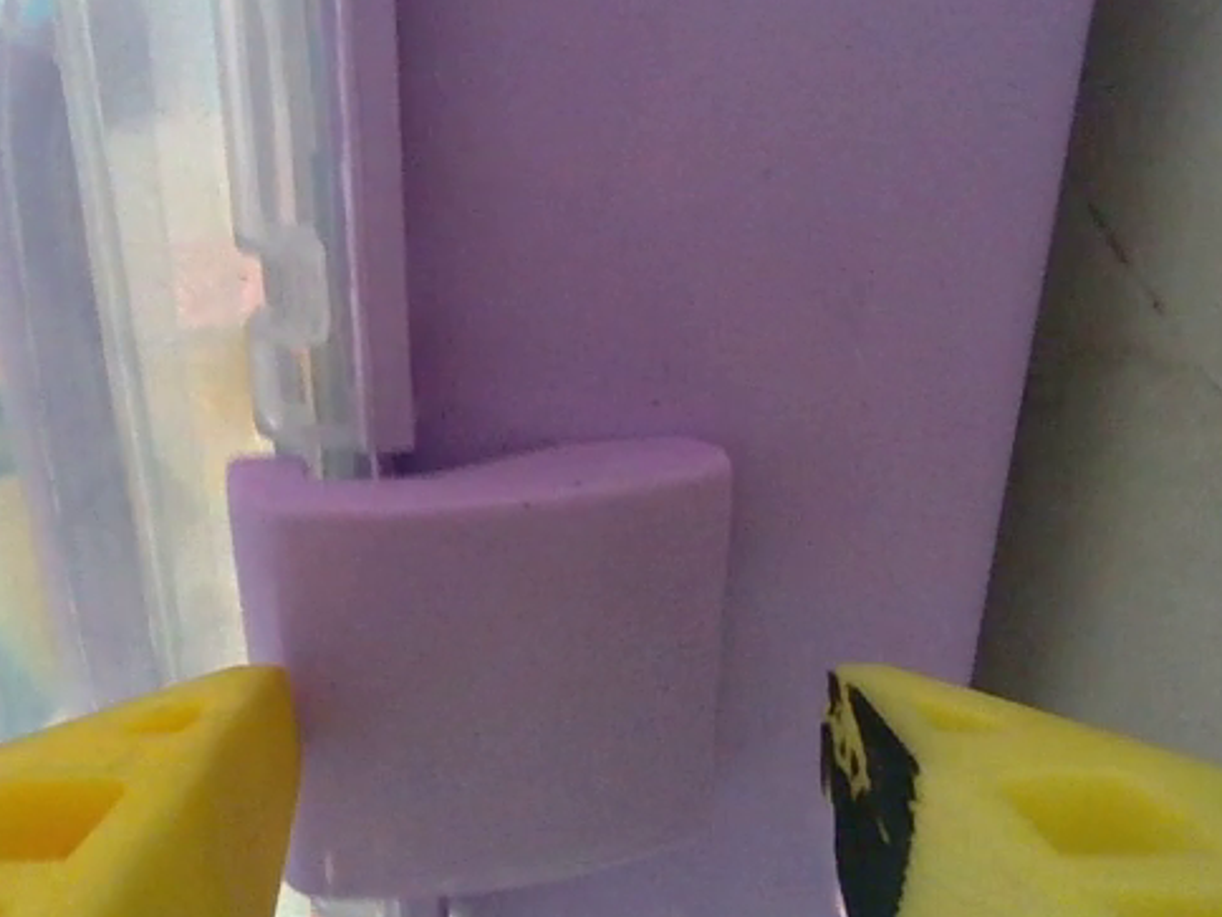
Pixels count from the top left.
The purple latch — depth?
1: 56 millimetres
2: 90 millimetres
2
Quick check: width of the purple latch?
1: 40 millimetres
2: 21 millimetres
1
